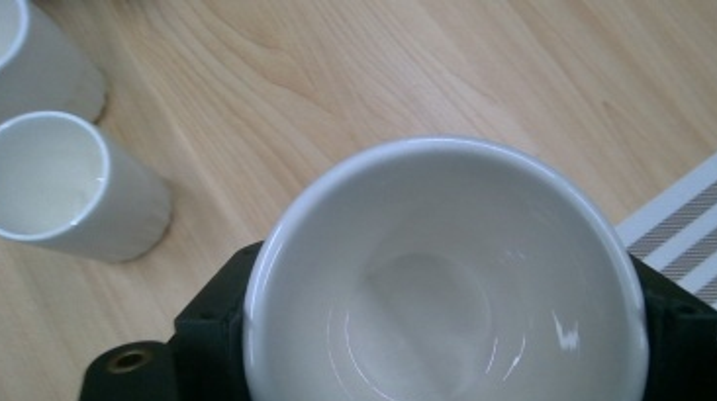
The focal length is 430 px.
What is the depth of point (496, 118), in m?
0.280
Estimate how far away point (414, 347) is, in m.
0.097
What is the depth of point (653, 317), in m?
0.072
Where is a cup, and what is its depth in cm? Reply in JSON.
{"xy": [71, 200], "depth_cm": 24.1}
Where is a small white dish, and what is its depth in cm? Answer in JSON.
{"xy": [445, 337], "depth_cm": 9.8}
